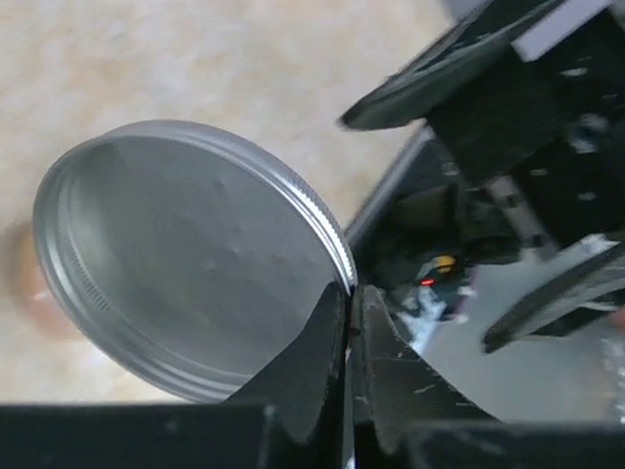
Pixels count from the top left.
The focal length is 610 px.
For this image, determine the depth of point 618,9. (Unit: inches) Roughly 8.8 inches
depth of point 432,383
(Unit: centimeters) Roughly 8.8 centimeters
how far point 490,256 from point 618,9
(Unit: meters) Roughly 0.255 meters
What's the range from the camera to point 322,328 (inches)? Roughly 4.5 inches
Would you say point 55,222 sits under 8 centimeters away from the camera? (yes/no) No
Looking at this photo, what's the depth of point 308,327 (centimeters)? Roughly 11.6 centimeters
